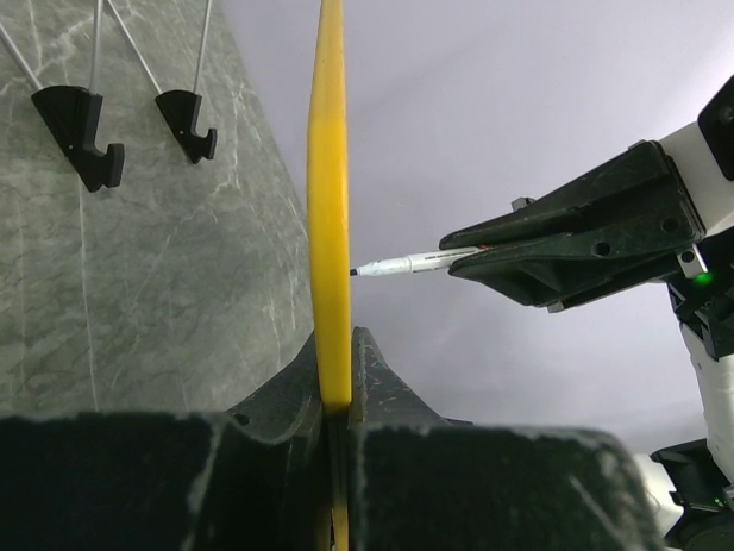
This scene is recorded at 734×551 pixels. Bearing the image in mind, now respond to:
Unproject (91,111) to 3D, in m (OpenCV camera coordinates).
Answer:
(-0.189, -0.113, 0.317)

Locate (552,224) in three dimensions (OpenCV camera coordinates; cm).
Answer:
(10.3, -2.8, 25.8)

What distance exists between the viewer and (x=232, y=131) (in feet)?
1.944

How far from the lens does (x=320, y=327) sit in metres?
0.086

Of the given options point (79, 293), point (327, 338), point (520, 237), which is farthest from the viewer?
point (79, 293)

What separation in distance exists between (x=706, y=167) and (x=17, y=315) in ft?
1.225

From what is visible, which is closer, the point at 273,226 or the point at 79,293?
the point at 79,293

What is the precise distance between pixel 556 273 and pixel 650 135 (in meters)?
0.517

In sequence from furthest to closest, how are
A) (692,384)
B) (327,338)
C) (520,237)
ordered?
(692,384)
(520,237)
(327,338)

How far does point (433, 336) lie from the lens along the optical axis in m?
0.754

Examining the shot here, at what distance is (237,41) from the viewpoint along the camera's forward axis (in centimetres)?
75.1

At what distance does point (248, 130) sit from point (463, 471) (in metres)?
0.666

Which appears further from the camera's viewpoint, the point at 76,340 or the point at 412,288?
the point at 412,288

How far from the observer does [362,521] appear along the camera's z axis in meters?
0.030

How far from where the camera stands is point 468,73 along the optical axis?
2.246ft

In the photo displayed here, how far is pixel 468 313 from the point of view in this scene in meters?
0.737

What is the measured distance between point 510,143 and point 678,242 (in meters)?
0.495

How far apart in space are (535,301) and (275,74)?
62.3cm

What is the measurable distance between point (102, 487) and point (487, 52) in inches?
29.59

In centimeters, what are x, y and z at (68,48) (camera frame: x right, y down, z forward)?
(-23.5, -17.9, 36.5)

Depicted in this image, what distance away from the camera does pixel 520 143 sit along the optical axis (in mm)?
684

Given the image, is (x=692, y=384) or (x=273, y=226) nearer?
(x=273, y=226)

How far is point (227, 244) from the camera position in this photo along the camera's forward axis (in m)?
0.477
